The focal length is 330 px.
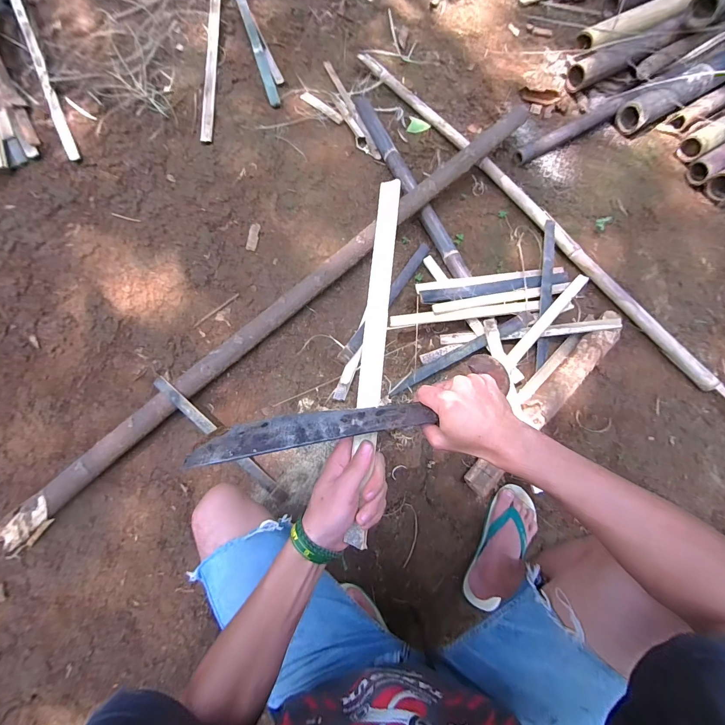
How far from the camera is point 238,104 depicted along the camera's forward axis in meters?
1.09

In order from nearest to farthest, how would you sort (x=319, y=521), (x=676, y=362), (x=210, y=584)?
1. (x=319, y=521)
2. (x=210, y=584)
3. (x=676, y=362)

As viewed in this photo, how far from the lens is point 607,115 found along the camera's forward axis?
101.1cm

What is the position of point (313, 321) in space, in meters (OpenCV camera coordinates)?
(-0.132, -0.113, 0.918)

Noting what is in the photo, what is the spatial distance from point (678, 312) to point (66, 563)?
1.68 m

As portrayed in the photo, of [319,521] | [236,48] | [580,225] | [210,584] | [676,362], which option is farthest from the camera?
[236,48]

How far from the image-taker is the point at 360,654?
1.643ft

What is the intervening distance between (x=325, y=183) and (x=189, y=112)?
51.4cm

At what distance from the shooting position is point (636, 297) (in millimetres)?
916

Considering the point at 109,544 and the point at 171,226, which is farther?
the point at 171,226

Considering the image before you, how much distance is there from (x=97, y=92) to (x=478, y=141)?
120.4 cm

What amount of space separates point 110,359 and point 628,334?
4.674 feet

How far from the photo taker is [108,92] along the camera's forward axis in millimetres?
1076

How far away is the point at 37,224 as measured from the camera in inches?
39.09

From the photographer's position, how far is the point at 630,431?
834 mm

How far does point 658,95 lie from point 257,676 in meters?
1.59

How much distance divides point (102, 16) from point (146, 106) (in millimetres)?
465

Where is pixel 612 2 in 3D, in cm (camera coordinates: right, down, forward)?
(81.0, -116.5, 106.8)

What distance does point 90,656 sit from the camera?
2.472 ft

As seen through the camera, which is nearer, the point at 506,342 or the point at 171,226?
the point at 506,342

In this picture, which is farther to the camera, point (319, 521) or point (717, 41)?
point (717, 41)

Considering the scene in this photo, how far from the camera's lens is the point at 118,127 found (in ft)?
3.46

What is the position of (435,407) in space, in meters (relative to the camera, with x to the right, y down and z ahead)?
(0.081, 0.050, 0.372)
